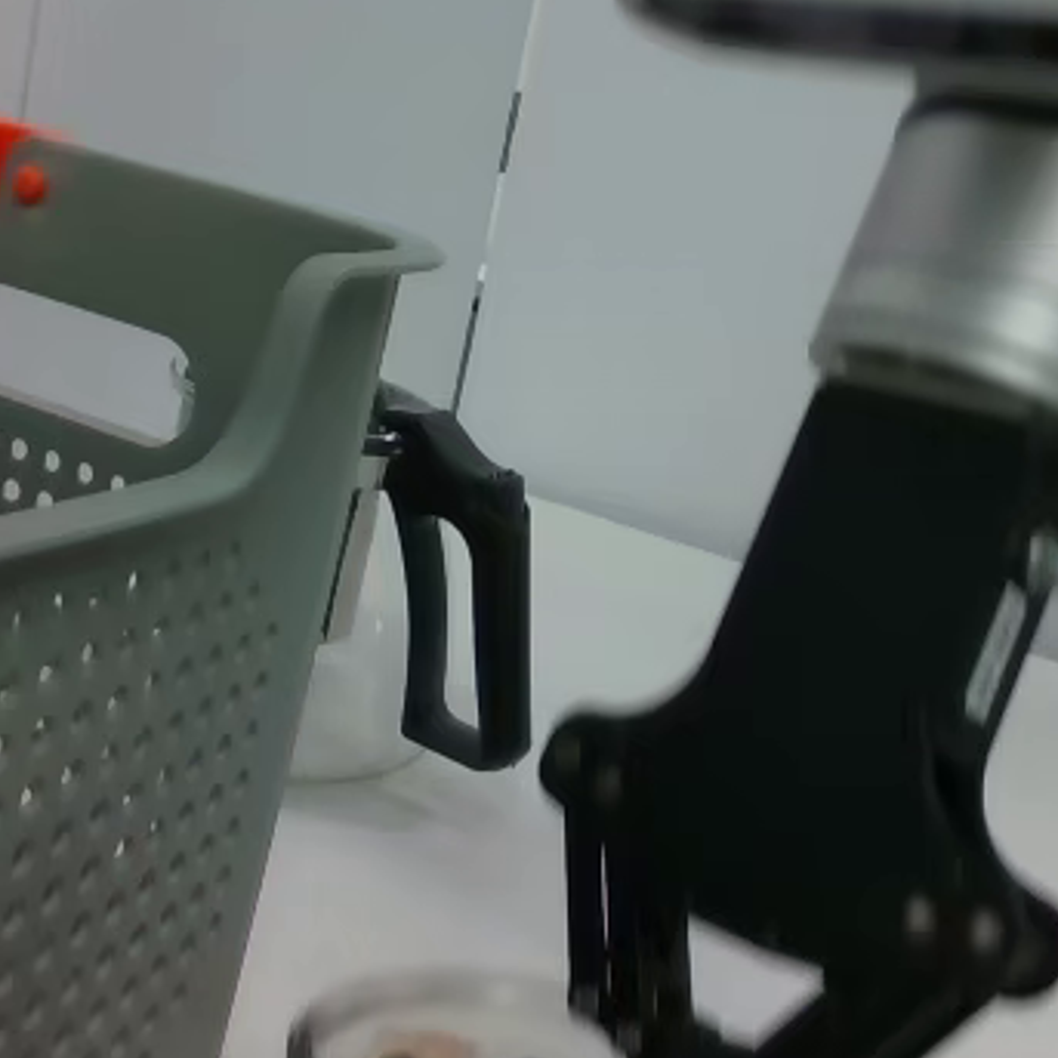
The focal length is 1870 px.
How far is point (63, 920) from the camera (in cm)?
31.2
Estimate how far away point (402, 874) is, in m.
0.537
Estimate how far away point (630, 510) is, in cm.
98.4
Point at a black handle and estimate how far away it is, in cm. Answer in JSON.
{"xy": [439, 479], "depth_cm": 55.9}
